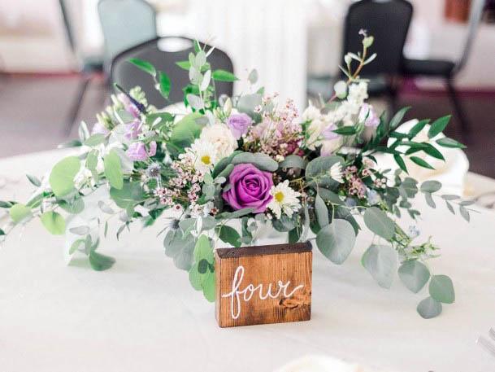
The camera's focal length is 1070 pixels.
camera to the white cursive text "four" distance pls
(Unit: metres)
About 1.60 m.

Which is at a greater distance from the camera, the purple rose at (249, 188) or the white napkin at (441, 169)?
The white napkin.

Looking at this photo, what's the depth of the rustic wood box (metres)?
About 1.60 m.

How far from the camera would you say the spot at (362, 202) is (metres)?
About 1.72 m.

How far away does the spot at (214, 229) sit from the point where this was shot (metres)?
About 1.65 m.

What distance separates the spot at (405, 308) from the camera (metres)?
About 1.67 m.

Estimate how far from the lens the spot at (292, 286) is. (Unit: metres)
About 1.61 m.

